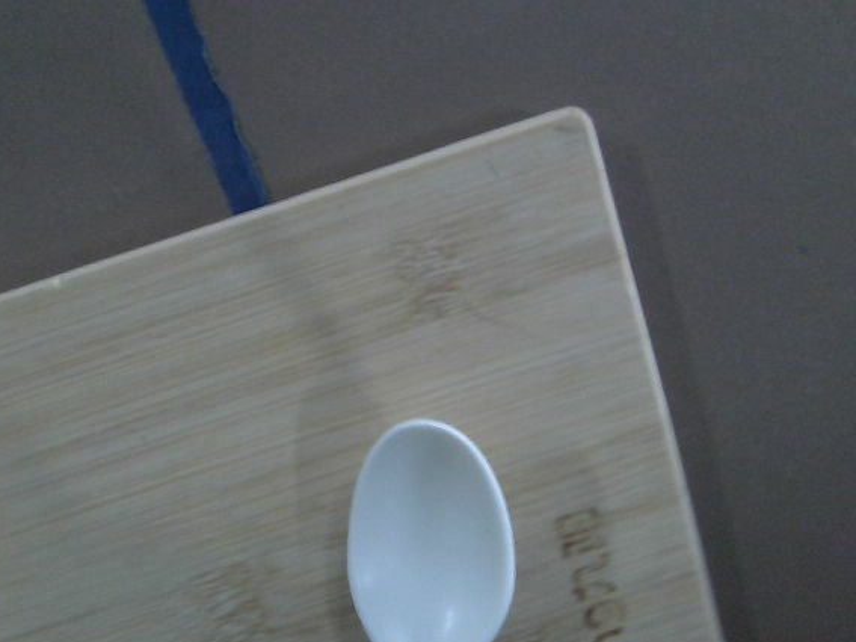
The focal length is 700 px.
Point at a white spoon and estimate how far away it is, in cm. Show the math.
Location: (431, 540)
Opposite edges: (349, 572), (514, 572)
Apparent span = 514 - 349 = 165 px
Physical span ≈ 3.4 cm
Distance from the camera = focal length × physical span / apparent span = 700 × 3.4 / 165 = 14.4 cm
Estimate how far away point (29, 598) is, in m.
0.16
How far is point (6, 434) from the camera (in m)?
0.16
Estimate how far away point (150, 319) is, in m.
0.15
